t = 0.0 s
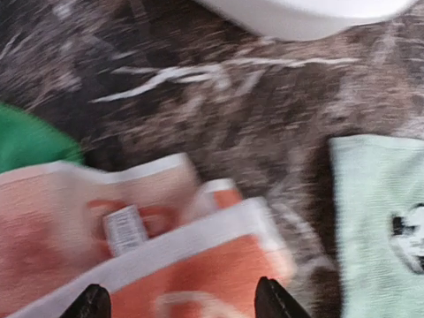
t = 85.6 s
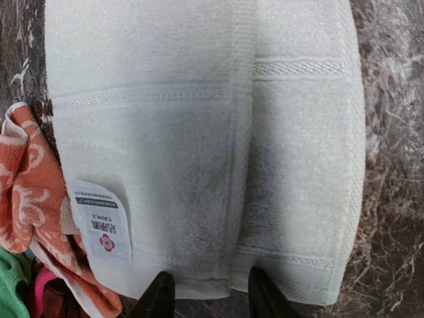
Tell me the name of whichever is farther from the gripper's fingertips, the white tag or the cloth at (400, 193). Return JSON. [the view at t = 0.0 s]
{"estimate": "cloth"}

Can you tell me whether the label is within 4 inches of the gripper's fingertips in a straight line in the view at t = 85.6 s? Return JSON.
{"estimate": true}

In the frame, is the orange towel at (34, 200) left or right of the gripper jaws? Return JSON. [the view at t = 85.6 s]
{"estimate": "left"}

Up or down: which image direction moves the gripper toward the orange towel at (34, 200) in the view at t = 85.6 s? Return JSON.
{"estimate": "up"}

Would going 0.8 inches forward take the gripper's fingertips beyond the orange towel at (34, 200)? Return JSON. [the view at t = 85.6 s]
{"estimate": false}

